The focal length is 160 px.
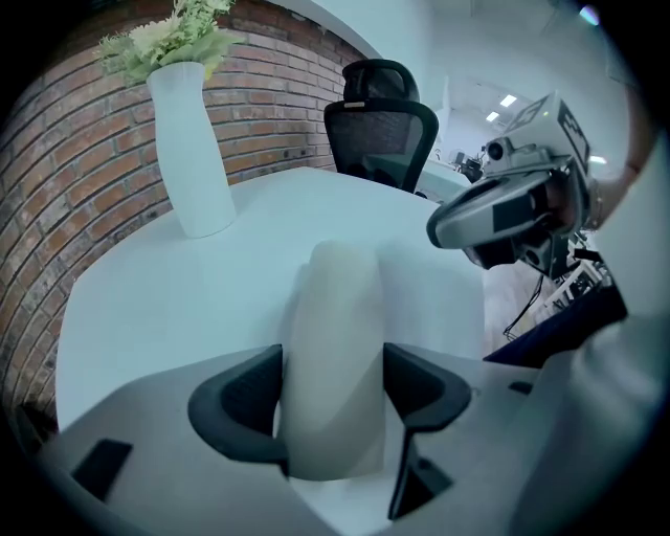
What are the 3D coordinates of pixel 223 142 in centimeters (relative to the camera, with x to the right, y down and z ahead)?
(-37.4, -41.9, 38.2)

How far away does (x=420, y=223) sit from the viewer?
0.861 ft

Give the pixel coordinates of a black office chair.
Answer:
(383, 121)

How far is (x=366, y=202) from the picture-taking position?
30.9 cm

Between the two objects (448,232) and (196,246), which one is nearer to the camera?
(448,232)

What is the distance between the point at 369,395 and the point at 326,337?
0.039m

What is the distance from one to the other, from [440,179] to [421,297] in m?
1.077

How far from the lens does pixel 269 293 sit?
140mm

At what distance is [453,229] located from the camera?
89 mm

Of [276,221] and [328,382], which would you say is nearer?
[328,382]

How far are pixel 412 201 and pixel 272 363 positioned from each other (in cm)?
41.3

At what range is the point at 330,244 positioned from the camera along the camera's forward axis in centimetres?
12.6

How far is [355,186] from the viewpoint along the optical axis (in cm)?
38.7

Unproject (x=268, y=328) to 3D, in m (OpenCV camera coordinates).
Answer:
(-0.053, 0.049, 0.116)

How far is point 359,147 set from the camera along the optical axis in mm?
550

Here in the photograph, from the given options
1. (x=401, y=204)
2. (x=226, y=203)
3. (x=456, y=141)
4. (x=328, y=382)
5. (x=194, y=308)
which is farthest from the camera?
(x=456, y=141)

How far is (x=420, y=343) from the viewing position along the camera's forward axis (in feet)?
0.367

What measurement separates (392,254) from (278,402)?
0.183 meters
